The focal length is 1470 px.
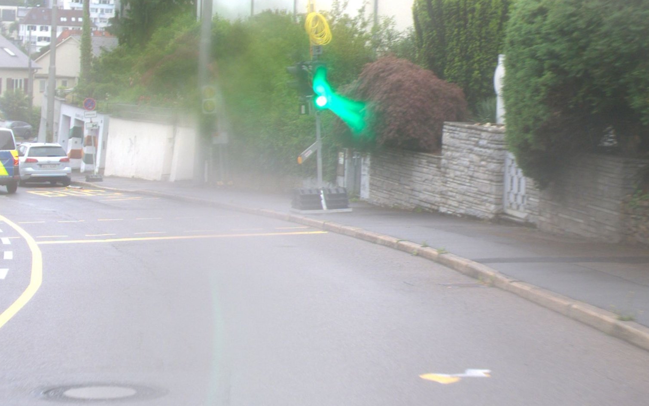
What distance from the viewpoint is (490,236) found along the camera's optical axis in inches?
856

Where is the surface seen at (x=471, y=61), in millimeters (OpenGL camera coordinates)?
(2957, 2837, -29570)

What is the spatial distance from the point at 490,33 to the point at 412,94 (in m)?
2.23

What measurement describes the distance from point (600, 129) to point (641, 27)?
2.58 metres

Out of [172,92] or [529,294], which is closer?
[529,294]

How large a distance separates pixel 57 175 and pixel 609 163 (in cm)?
3141

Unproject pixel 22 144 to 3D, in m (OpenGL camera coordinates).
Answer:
(-8.83, 1.69, -43.02)

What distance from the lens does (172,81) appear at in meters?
57.0

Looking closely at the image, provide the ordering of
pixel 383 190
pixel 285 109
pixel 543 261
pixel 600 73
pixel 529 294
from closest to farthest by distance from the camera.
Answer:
pixel 529 294 → pixel 543 261 → pixel 600 73 → pixel 383 190 → pixel 285 109

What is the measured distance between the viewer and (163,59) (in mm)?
68280

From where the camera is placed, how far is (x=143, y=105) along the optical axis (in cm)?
5673

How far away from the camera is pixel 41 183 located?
4329 centimetres

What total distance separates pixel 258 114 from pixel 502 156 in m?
15.7

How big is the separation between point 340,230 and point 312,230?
64cm

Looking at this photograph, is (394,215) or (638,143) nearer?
(638,143)

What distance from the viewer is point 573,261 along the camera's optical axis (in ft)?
57.0

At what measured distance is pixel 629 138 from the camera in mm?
20584

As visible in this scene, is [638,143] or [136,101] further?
[136,101]

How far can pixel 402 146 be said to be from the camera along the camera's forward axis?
29.2 m

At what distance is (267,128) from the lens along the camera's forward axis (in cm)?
3901

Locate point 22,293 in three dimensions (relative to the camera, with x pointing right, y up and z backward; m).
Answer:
(-3.18, -0.94, -15.58)

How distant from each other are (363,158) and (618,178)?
1370cm

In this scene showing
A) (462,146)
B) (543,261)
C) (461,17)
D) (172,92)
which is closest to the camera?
(543,261)
